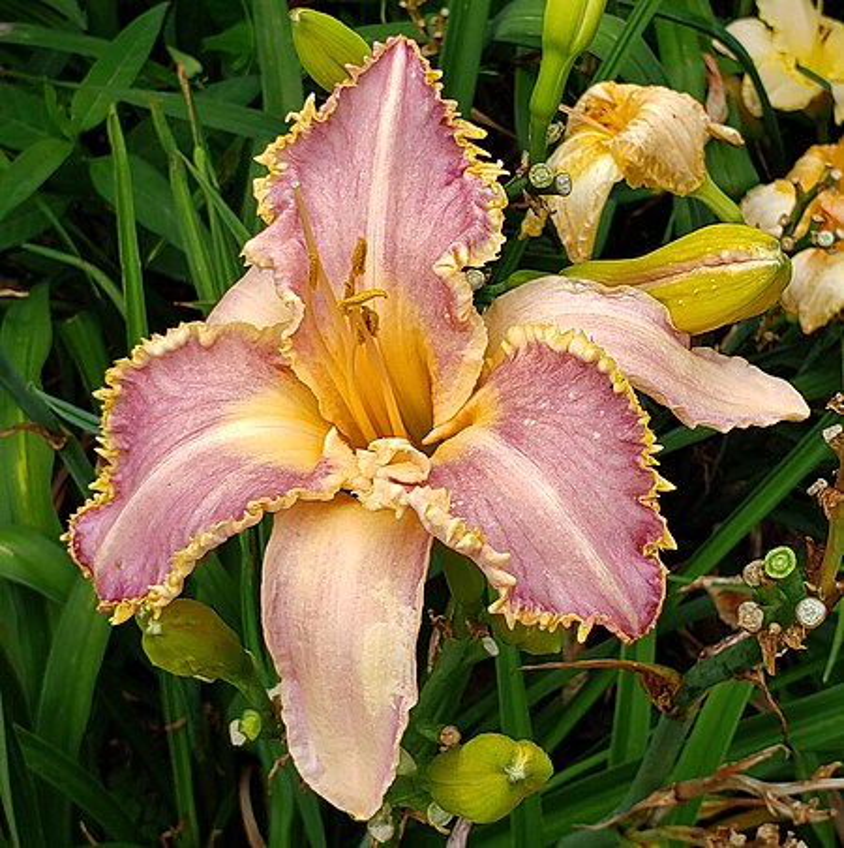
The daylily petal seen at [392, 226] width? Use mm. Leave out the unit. 49
